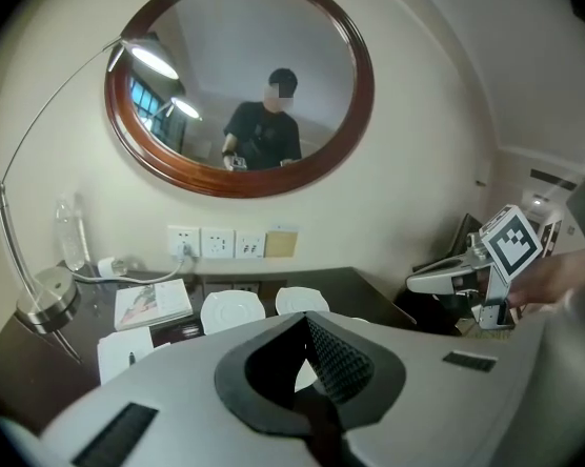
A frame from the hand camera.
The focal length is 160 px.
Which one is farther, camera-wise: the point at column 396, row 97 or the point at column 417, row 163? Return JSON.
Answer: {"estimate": "point at column 417, row 163"}
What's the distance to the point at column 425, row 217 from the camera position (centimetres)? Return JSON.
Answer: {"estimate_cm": 80.6}
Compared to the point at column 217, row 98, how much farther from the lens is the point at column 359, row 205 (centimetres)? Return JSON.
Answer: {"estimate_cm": 27.9}
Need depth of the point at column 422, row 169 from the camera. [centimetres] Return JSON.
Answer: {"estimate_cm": 64.3}
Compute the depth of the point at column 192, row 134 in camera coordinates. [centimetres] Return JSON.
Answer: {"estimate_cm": 31.0}
